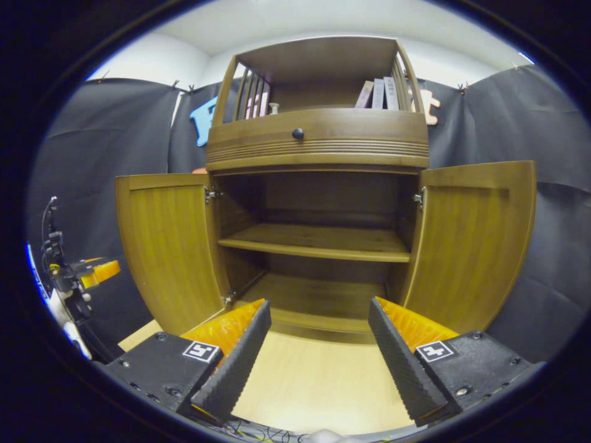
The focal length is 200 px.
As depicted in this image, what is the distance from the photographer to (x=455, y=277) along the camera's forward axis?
0.20 meters

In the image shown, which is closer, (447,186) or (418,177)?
(447,186)

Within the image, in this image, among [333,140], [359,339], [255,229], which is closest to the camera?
[333,140]

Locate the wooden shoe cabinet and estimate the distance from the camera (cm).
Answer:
(317, 138), 39.1 cm

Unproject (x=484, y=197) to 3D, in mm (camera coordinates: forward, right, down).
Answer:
(145, 213, -33)

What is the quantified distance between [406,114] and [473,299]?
420 mm

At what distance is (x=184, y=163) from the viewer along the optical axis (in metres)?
0.93

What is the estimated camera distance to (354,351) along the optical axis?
0.46 m

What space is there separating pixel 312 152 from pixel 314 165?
1.29 inches

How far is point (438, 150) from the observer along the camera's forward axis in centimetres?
76.5

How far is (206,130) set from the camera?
91.5cm

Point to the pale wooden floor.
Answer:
(317,381)

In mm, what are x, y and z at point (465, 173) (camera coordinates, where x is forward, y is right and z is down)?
(181, 221, -76)

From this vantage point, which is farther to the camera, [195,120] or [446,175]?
[195,120]

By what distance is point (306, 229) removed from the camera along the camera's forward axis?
0.69 metres

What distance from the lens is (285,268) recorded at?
88.8cm

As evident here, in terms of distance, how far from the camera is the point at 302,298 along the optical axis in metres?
0.70

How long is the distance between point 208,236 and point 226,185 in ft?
0.61

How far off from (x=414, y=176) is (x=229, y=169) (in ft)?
1.51
